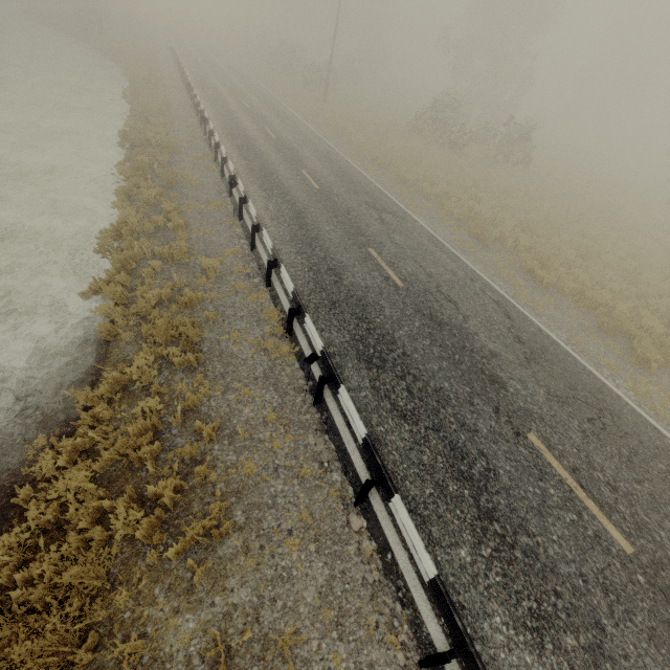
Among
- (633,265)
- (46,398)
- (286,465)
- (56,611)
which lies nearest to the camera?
(56,611)

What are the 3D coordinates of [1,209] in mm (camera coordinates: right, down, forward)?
(-10878, -4082, 10930)

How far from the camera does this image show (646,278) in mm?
13984

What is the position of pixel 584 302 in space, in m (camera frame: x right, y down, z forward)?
(8.64, -1.14, 11.59)

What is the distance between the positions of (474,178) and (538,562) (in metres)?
21.8

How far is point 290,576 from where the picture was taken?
4645mm

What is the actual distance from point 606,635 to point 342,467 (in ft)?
13.7

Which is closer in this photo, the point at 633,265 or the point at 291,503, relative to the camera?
the point at 291,503

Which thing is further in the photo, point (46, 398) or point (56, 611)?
point (46, 398)

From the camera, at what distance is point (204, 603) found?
428 cm

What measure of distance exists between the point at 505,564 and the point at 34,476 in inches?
287

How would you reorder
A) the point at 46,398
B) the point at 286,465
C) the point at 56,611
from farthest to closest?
1. the point at 46,398
2. the point at 286,465
3. the point at 56,611

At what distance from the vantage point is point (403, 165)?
64.6 ft

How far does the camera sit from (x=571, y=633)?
4.51 metres

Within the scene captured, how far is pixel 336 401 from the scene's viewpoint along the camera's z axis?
22.1ft

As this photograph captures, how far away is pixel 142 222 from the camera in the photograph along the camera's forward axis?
1012 centimetres

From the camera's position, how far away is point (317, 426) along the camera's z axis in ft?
21.0

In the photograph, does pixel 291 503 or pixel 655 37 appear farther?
pixel 655 37

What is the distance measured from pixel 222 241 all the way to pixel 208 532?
8.50 meters
